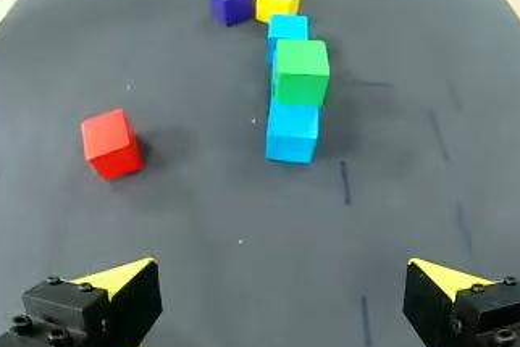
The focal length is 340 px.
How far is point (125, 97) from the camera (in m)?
0.24
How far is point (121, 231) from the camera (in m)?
0.19
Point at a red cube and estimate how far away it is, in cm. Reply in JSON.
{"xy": [110, 141], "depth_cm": 18.5}
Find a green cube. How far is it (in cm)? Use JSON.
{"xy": [301, 63], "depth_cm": 19.2}
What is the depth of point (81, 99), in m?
0.23
